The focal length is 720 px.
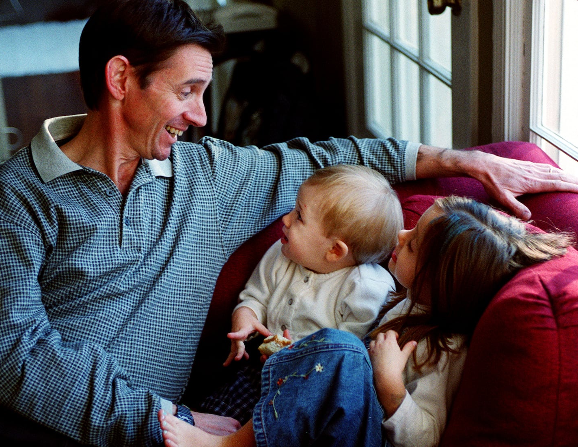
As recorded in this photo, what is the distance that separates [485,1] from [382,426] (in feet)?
3.69

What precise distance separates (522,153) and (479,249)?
1.68 feet

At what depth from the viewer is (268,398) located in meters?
1.22

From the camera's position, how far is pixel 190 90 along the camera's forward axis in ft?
4.96

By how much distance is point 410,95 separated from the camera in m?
2.47

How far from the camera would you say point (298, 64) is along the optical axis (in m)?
3.34

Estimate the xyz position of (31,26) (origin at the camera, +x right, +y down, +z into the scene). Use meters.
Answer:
(-2.51, -1.92, 7.03)

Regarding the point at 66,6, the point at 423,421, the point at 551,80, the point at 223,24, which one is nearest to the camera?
the point at 423,421

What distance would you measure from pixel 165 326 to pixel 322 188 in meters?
0.43

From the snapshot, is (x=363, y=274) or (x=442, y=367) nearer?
(x=442, y=367)

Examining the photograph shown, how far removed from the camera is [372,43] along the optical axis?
276cm

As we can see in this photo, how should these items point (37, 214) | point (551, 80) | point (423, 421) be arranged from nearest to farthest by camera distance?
point (423, 421) < point (37, 214) < point (551, 80)

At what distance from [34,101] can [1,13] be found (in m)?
2.76

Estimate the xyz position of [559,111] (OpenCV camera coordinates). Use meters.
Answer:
(0.62, -0.26, 1.67)

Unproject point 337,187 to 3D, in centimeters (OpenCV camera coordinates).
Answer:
(10, -7, 148)

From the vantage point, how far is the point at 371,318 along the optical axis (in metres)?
1.45

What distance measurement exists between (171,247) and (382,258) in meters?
0.45

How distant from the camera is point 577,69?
5.14 feet

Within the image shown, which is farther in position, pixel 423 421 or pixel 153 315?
pixel 153 315

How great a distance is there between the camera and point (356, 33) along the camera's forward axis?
2876mm

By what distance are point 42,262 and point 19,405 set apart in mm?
278

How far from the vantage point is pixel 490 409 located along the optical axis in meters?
1.04
